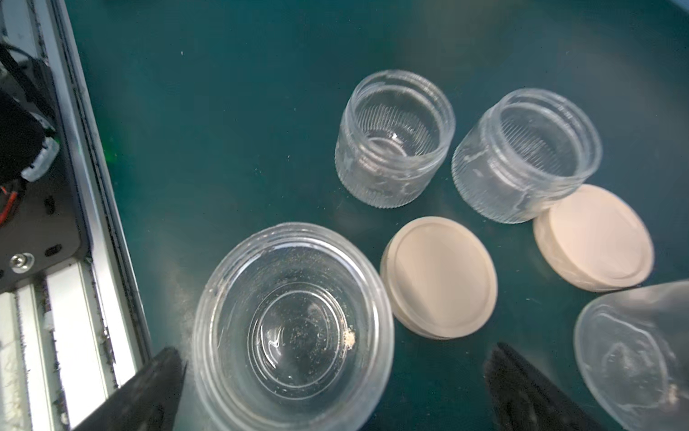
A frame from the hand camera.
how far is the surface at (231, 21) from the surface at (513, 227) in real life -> 0.340 m
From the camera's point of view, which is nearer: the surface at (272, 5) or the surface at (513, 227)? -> The surface at (513, 227)
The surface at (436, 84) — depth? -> 0.317 m
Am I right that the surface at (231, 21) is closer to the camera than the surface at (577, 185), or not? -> No
